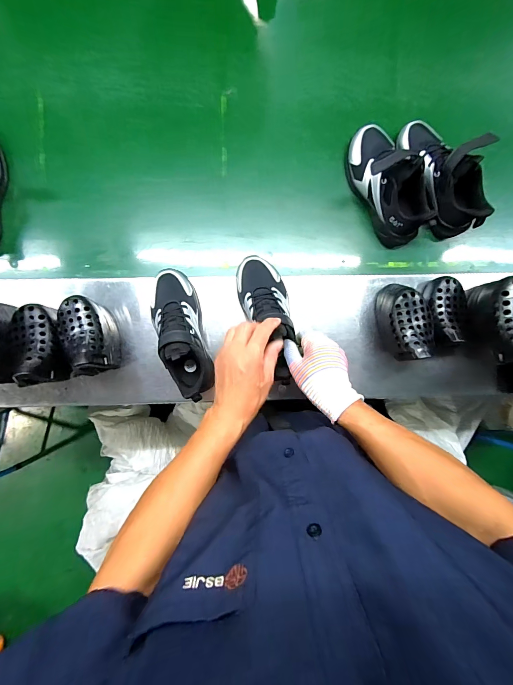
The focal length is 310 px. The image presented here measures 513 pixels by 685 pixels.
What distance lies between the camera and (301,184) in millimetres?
596

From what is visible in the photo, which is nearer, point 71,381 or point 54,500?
point 71,381

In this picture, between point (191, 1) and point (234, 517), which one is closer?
point (234, 517)

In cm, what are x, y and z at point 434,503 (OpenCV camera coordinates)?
(19.8, 17.8, 34.0)

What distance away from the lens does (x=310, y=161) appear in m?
0.60

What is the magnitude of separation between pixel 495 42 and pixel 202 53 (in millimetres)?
564

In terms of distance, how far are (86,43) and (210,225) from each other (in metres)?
0.41

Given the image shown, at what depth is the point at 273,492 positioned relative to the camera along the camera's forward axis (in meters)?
0.29

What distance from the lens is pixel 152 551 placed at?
309mm

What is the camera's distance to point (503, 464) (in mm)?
1443

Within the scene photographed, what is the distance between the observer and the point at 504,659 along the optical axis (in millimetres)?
154

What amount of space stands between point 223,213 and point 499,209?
0.53m

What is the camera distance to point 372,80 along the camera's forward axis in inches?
23.09

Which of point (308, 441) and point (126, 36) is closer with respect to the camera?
point (308, 441)

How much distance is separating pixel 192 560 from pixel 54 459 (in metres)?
1.43

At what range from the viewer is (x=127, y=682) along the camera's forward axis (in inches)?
7.17

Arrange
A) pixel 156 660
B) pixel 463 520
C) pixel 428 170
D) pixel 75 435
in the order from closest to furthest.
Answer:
pixel 156 660
pixel 463 520
pixel 428 170
pixel 75 435

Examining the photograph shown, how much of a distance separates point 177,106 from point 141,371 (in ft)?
1.65

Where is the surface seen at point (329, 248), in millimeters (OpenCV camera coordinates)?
(144, -186, 605)

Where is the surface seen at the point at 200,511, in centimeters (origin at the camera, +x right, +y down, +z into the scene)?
(-6.1, 18.2, 33.1)

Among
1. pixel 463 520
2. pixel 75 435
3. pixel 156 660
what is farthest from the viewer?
pixel 75 435

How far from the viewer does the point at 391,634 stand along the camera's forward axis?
165 mm

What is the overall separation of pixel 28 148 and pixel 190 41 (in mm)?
361
